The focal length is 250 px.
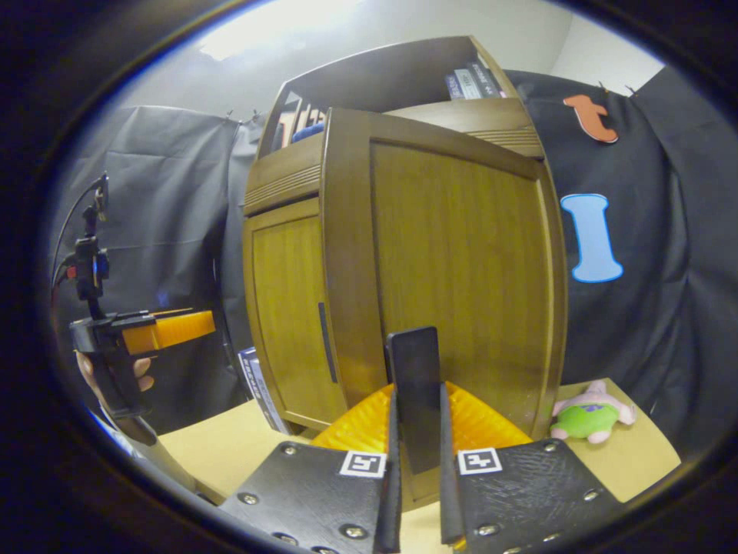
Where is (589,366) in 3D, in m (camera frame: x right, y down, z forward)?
(0.700, 0.340, 0.513)

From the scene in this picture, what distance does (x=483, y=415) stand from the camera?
0.088m

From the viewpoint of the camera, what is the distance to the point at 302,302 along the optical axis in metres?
0.415

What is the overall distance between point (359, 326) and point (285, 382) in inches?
15.52

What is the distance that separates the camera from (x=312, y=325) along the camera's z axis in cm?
40.7

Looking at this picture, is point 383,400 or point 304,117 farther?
point 304,117

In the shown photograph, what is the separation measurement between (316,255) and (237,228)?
0.714 meters

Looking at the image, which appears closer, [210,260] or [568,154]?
[568,154]

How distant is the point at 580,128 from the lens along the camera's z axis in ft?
1.560

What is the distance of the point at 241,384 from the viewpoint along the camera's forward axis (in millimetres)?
868

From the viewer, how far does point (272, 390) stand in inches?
18.68

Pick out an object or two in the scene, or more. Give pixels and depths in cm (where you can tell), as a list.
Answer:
- light table (640,454)
- plush toy (590,419): 26.8 cm

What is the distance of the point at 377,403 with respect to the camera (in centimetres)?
11.7

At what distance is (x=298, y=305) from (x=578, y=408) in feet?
2.066

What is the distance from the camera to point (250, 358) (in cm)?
51.5

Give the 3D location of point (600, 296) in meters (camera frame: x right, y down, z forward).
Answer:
(0.688, 0.064, 0.497)

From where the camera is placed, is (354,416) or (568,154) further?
(568,154)
